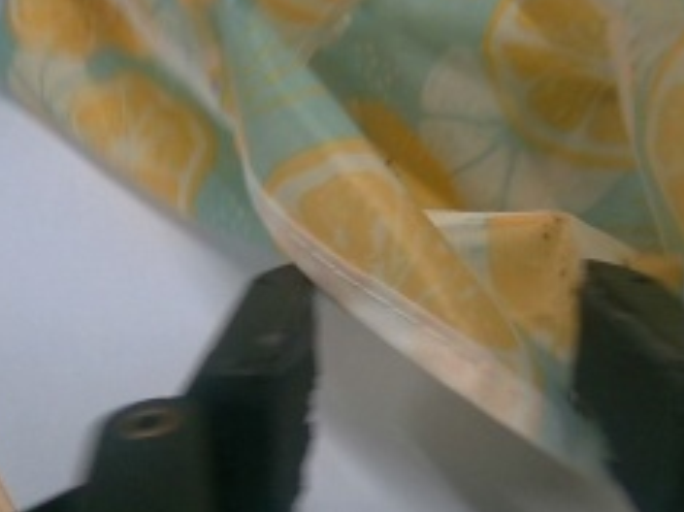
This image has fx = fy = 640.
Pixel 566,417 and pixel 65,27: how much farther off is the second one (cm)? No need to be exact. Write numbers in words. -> nine centimetres
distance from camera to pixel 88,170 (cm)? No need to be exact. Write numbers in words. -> nineteen centimetres
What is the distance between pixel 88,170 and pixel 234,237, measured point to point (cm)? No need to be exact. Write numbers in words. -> five centimetres
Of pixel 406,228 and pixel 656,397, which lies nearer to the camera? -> pixel 656,397
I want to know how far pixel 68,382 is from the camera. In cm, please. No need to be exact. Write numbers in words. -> fifteen centimetres
